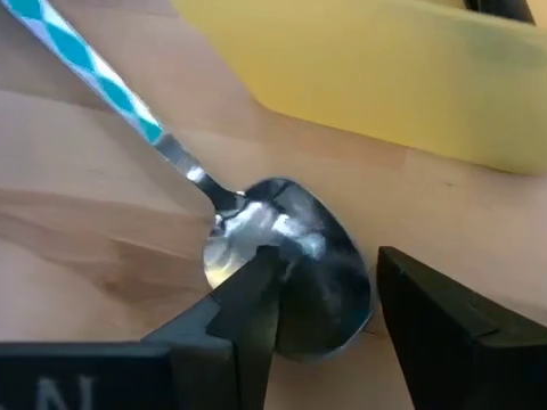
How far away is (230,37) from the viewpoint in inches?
3.81

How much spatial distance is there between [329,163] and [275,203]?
0.102 feet

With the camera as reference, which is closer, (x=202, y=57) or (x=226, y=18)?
(x=226, y=18)

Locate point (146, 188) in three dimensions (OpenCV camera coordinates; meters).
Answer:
(-0.047, -0.006, 0.143)

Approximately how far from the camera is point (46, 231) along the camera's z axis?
14.7 centimetres

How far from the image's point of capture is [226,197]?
0.120 m

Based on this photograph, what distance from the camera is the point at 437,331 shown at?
0.068 meters

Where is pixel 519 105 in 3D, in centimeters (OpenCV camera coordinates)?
(5.5, -2.2, 7.8)

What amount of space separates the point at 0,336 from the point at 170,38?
0.430ft

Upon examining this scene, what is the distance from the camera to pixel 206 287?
12.8cm

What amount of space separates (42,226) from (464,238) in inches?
6.02

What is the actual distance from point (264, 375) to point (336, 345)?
2.5 cm

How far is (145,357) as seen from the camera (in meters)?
0.036

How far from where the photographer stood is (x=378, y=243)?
0.393 ft

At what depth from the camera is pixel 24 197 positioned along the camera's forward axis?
0.502ft

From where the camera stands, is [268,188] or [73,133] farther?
[73,133]

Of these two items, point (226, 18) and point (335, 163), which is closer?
point (226, 18)
